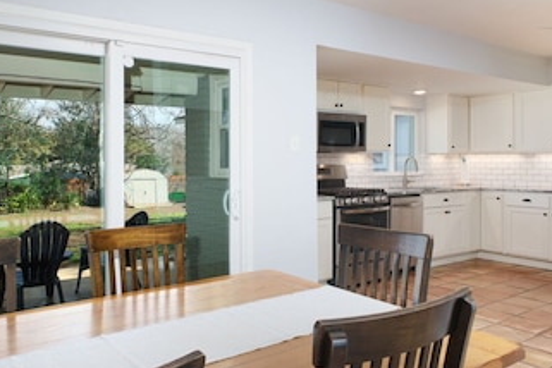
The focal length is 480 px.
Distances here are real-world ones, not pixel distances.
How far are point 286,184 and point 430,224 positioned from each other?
9.29 feet

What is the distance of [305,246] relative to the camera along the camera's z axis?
140 inches

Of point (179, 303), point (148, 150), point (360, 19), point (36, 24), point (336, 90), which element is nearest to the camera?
point (179, 303)

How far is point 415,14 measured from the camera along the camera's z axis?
4069 millimetres

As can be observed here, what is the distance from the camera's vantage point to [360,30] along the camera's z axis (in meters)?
3.91

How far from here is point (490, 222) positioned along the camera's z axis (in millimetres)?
6241

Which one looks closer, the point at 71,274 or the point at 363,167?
the point at 71,274

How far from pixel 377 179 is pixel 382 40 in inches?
94.4

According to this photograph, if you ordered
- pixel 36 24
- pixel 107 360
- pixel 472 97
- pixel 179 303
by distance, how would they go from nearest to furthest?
pixel 107 360
pixel 179 303
pixel 36 24
pixel 472 97

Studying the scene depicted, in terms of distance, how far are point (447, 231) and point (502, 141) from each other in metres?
1.41

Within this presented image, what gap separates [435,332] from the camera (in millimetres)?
987

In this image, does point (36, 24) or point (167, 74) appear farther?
point (167, 74)

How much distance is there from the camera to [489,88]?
5.95m

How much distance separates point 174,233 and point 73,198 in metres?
0.97

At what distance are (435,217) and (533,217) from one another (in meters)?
1.10

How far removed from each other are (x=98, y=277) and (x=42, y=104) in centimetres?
122

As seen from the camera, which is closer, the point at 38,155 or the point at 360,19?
the point at 38,155

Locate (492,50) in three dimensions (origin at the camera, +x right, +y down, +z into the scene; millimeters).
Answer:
(2186, -1370, 5165)

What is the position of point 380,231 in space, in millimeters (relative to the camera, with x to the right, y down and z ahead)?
(398, 183, 1941)

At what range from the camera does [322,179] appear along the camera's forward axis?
5.42 m

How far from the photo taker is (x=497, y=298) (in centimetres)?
456

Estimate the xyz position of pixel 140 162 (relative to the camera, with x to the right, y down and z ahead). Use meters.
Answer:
(-0.85, -0.13, 2.90)

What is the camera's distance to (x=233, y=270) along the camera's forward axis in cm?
321
